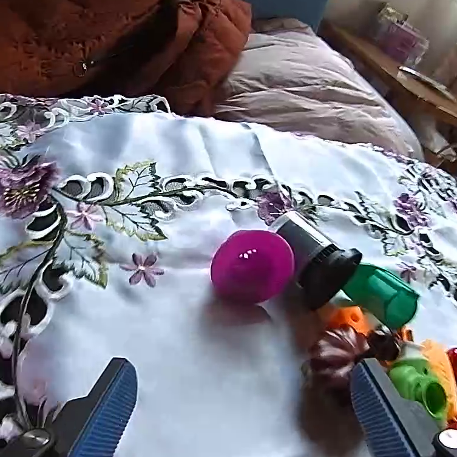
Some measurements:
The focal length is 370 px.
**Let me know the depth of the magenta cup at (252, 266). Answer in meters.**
The camera is 0.247 meters from the magenta cup at (252, 266).

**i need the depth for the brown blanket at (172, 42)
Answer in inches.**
Estimated at 19.4 inches.

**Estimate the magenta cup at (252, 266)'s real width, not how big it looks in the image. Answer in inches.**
Looks like 2.2 inches.

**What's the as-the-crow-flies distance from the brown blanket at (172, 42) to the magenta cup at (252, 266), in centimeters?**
About 43.4 centimeters apart.

